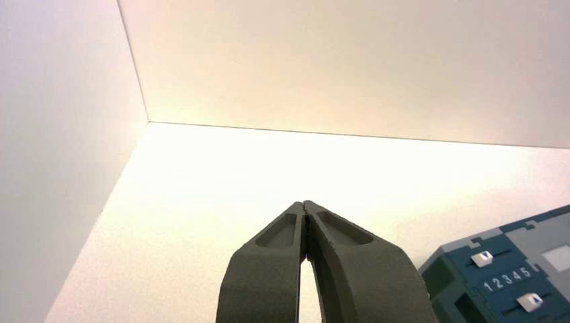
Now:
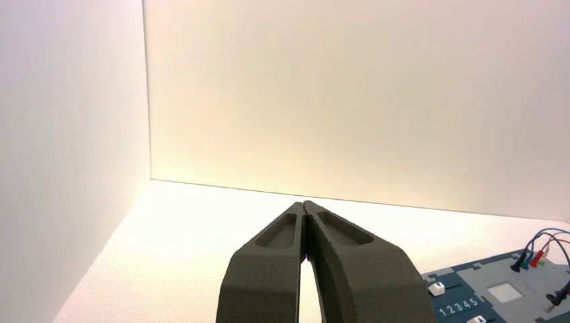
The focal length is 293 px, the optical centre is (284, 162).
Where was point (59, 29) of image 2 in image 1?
out of view
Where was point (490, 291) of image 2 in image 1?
[545, 256]
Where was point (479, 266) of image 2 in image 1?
[533, 225]
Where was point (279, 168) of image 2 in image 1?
[294, 103]
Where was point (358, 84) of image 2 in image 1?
out of view
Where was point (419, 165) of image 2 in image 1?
[463, 94]
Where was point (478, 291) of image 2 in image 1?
[531, 257]
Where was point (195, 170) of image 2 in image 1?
[197, 109]
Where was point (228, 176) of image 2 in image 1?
[235, 114]
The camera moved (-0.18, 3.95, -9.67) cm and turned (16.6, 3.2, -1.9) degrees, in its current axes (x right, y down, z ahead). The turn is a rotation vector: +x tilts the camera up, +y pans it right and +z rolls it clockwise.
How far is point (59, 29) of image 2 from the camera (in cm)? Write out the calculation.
Match in image 1: out of view, so can't triangulate
Depth ≈ 33.7 cm
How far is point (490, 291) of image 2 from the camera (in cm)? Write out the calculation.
Match in image 1: (545, 256)
Lens distortion: small
Without the rotation = (545, 256) rotated by (-16.6, -3.2, 1.9) degrees = (549, 364)
Shift in y = 364 − 291 = 73 px
Pixels from centre = 364 − 162 = 202 px
Depth = (focal length × move down − pixels from centre × move ahead) ÷ shift = (293 × 3.95 − 202 × (-9.67)) ÷ 73 = (1157.35 − (-1953.34)) ÷ 73 = 3110.69 ÷ 73 = 42.6 cm
